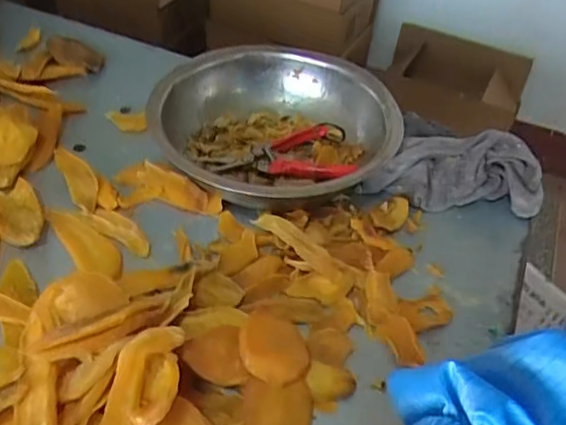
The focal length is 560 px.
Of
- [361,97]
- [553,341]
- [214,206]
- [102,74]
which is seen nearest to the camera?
[553,341]

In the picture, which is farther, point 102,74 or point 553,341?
point 102,74

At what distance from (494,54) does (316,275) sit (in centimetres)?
139.6

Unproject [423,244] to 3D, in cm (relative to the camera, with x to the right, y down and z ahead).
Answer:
(15.5, 3.5, 61.7)

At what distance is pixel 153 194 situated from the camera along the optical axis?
2.050ft

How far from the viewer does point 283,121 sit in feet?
2.425

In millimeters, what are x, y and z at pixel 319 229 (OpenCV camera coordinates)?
(39, 19, 600)

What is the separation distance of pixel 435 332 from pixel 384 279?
6.8 centimetres

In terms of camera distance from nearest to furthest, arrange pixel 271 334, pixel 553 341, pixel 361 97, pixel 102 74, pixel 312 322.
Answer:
pixel 553 341 < pixel 271 334 < pixel 312 322 < pixel 361 97 < pixel 102 74

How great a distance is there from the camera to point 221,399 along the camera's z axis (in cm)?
47.2

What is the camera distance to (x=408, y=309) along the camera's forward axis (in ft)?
1.792

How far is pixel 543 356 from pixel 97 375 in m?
0.303

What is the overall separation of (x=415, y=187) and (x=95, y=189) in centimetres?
36.1

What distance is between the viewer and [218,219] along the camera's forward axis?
0.617 m

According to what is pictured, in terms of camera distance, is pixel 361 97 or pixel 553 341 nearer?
pixel 553 341

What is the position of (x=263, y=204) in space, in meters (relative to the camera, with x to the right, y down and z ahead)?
(-0.021, -0.008, 0.603)

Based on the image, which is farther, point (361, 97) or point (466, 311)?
point (361, 97)

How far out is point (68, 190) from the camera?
0.618 m

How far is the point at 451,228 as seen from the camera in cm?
64.9

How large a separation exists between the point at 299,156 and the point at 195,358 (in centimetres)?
31.8

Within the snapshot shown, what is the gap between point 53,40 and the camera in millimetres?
811

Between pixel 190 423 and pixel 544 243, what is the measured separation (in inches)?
62.60

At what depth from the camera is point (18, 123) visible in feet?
2.119
